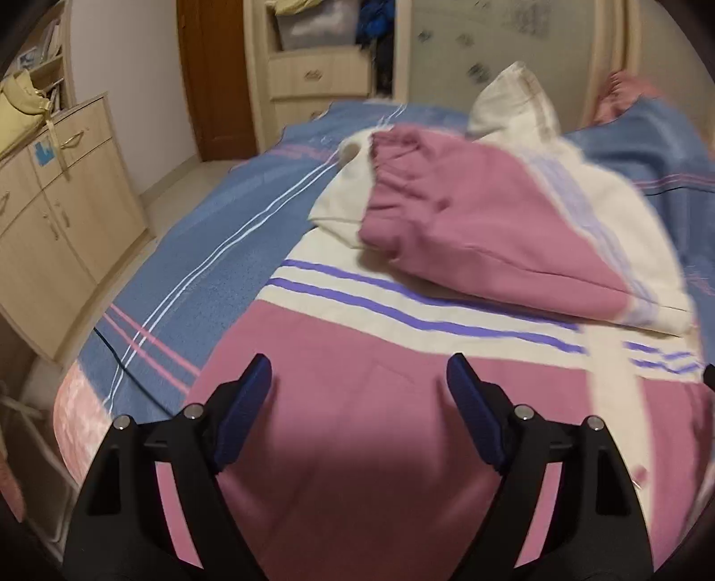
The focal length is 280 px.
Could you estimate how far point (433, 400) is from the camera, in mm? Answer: 135 millimeters.
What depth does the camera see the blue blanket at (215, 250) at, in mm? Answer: 237 millimeters.
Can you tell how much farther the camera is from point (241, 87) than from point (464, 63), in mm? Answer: 565 millimeters.
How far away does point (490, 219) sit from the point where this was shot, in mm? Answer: 159 millimeters.
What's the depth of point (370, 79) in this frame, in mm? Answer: 866 millimeters.
